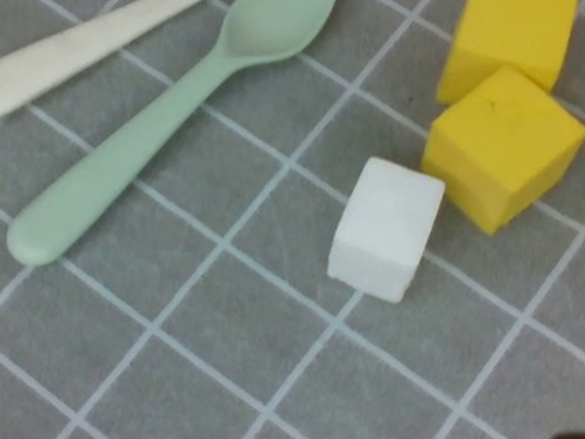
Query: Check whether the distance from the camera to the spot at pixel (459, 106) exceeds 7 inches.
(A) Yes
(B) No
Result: (A) Yes
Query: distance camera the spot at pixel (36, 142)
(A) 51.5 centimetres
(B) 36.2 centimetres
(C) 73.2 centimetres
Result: (B) 36.2 centimetres
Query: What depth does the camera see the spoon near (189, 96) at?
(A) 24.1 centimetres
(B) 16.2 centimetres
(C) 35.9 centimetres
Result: (C) 35.9 centimetres
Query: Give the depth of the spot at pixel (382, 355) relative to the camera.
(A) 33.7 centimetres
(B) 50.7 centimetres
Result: (A) 33.7 centimetres
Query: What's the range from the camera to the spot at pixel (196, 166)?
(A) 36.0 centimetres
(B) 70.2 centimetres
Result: (A) 36.0 centimetres
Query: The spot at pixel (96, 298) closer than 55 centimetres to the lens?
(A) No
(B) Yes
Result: (B) Yes
